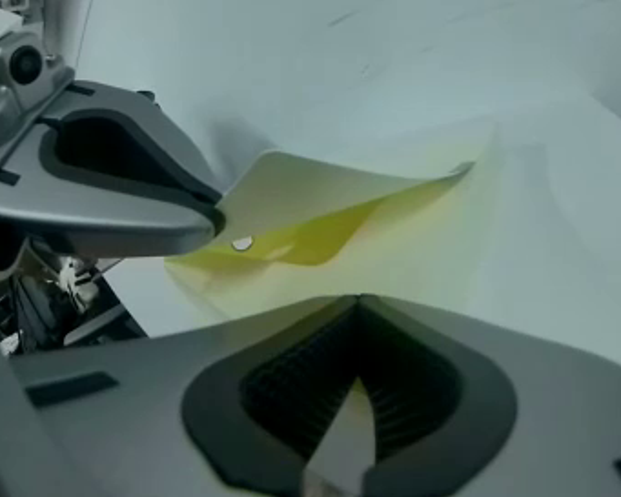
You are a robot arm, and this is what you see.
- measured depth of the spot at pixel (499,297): 0.171m
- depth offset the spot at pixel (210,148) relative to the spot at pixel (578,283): 1.006m
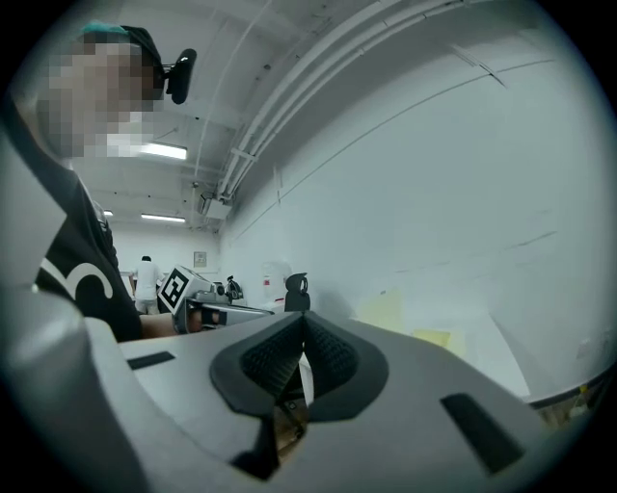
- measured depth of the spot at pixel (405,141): 0.766m
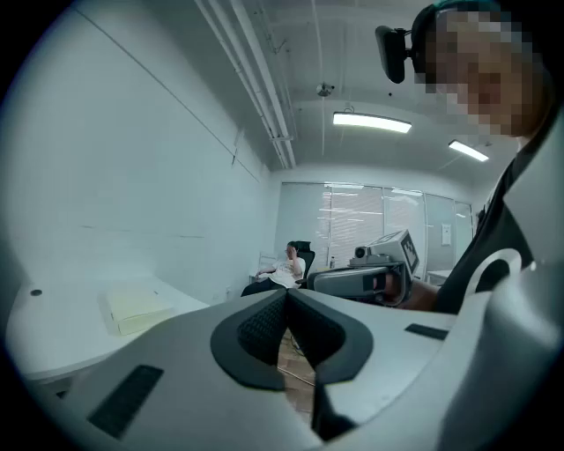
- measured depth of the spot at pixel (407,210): 2.182m
